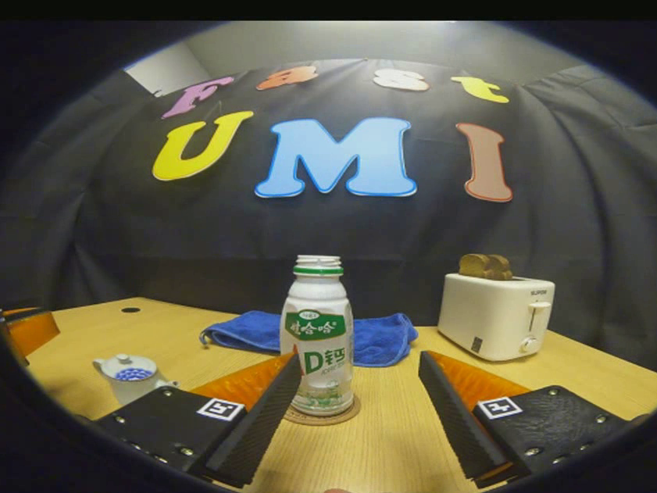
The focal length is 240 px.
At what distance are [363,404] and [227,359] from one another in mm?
220

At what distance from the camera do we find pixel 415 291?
492 mm

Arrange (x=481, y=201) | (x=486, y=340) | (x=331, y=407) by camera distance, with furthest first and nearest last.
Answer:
(x=481, y=201)
(x=486, y=340)
(x=331, y=407)

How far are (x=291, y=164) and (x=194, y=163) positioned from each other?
360 mm

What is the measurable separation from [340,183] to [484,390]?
50.5cm

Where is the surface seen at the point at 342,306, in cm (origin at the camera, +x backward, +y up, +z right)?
(-18.0, -5.3, 1.1)

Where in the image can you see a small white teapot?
(128, 375)

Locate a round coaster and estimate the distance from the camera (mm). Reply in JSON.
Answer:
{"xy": [344, 415], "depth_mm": 171}

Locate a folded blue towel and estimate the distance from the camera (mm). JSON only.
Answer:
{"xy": [383, 338], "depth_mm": 362}

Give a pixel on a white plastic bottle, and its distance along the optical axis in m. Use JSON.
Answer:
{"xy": [316, 335], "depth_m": 0.169}

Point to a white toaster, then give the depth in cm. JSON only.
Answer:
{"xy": [496, 315], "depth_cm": 26.8}

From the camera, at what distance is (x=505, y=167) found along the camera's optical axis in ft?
1.434

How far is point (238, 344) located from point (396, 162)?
52.3 cm

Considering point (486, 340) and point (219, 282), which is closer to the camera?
point (486, 340)

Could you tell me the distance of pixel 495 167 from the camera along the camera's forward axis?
1.449ft

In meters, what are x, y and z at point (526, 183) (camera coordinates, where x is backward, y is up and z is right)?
(-0.425, 0.223, 0.517)

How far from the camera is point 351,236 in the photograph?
51.6 centimetres

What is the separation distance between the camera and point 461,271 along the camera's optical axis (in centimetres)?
42.2

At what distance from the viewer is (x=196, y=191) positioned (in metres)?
0.613

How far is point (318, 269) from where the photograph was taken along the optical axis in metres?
0.184

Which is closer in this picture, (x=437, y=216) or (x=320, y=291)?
(x=320, y=291)

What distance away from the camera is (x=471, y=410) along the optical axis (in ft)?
0.186
